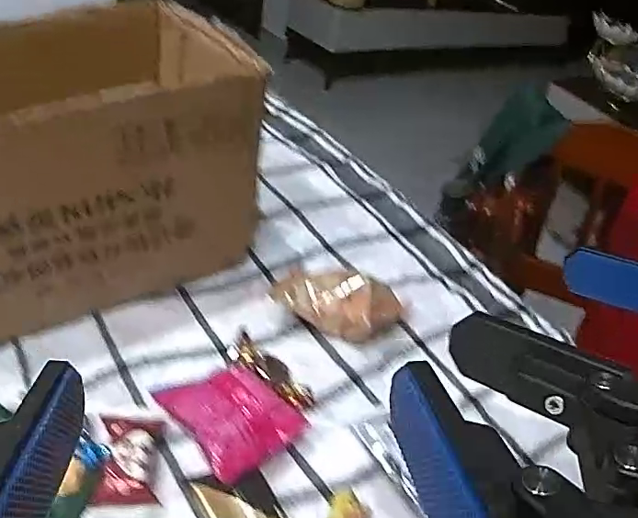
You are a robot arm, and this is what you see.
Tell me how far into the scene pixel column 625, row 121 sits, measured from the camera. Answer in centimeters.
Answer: ~174.2 cm
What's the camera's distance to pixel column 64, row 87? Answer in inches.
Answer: ~14.4 in
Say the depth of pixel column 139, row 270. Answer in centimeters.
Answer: ~33.4 cm
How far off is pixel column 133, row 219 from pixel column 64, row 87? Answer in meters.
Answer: ~0.143 m
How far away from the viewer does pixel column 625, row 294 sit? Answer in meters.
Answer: ~0.190 m
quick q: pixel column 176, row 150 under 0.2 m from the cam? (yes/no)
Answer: no
